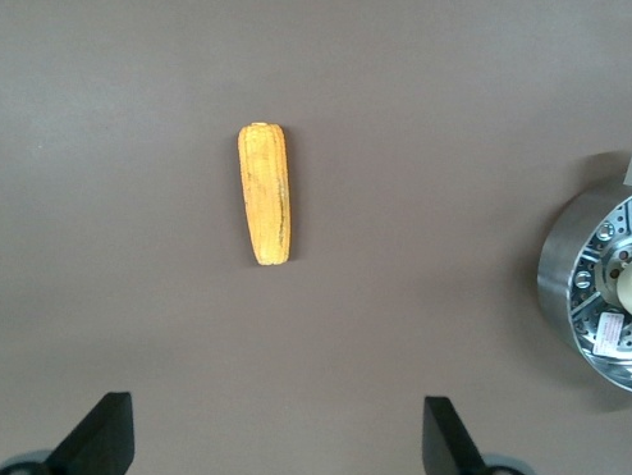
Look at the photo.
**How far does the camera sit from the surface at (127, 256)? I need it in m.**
The camera is 0.586 m from the surface at (127, 256).

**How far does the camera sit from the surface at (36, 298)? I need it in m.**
The camera is 0.598 m from the surface at (36, 298).

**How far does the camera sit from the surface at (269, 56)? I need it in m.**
The camera is 0.537 m from the surface at (269, 56).

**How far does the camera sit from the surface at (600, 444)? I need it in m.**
The camera is 0.639 m from the surface at (600, 444).

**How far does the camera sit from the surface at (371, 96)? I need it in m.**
The camera is 0.546 m from the surface at (371, 96).

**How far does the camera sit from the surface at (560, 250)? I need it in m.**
The camera is 0.547 m from the surface at (560, 250).

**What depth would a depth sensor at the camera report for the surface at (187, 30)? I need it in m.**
0.531 m from the camera.

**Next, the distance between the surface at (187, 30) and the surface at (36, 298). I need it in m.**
About 0.367 m, straight-line.

